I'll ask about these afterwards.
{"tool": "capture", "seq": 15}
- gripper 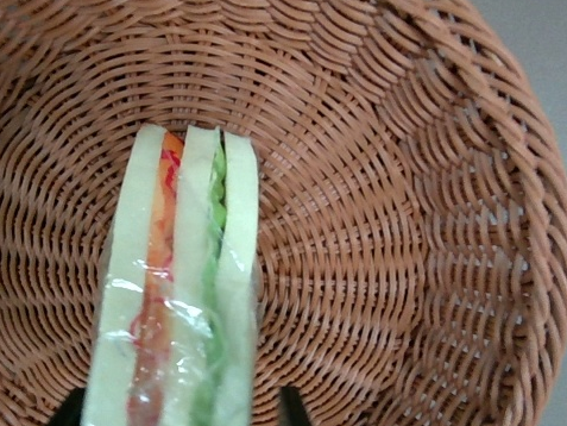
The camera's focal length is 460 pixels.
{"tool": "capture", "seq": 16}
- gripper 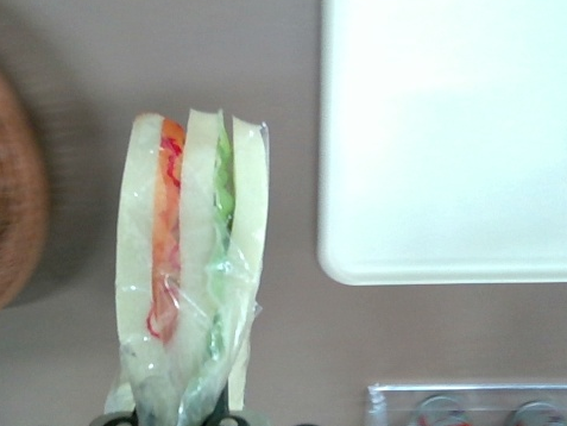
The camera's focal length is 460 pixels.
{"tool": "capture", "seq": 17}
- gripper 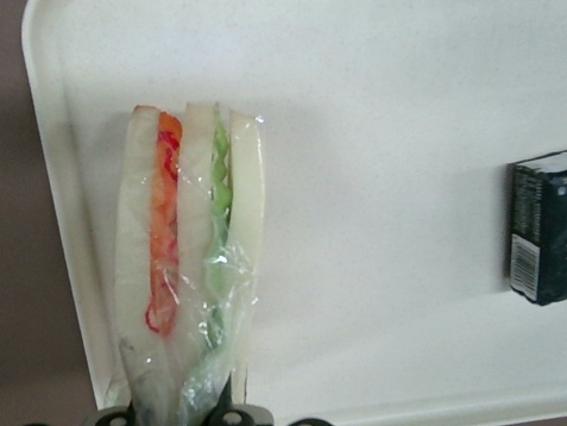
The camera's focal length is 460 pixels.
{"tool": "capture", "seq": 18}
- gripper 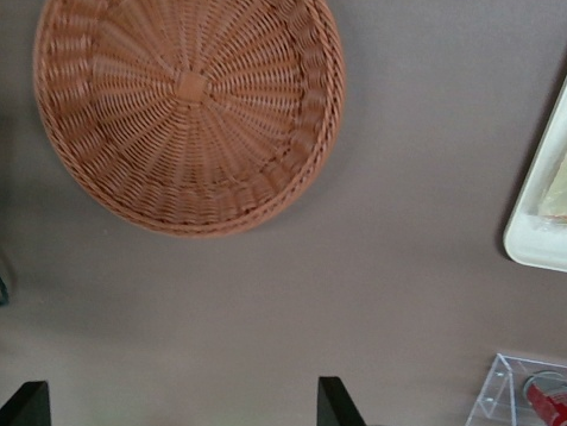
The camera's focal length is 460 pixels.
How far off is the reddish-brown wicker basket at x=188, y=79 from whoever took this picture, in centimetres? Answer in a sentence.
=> It's roughly 45.7 cm from the lens.
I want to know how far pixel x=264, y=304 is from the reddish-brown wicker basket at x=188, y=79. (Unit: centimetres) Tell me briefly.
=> Somewhere around 27.6 cm.
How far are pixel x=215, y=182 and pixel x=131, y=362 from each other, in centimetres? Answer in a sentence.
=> My estimate is 28.2 cm.
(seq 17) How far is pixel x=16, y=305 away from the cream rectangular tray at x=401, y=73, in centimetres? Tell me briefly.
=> About 22.0 cm, straight-line.
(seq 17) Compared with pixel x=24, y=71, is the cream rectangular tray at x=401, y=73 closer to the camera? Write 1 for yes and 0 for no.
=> 0
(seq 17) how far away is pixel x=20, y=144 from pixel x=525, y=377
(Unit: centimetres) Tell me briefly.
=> Estimated: 31.8 cm.
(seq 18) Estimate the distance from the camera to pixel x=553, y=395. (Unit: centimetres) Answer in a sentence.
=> I'd say 56.6 cm.
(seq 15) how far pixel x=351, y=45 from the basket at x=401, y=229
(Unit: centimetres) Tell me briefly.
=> Best guess: 8.1 cm.
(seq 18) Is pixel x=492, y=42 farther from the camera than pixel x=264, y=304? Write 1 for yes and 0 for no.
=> 0
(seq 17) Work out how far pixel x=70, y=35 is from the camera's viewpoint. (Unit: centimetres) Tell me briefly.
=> Close to 18.6 cm.
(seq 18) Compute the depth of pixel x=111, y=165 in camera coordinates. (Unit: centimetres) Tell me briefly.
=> Maybe 47.6 cm.
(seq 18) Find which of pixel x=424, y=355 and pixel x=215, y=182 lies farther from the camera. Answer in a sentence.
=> That's pixel x=424, y=355.
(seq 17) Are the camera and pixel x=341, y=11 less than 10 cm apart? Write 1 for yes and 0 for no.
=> 0
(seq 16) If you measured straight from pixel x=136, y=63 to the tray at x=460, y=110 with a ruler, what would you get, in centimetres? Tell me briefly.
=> Roughly 25.3 cm in a straight line.
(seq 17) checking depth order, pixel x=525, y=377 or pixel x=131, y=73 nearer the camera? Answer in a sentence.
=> Pixel x=131, y=73 is nearer the lens.
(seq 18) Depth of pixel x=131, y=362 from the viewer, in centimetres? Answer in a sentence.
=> It's 59.2 cm away.
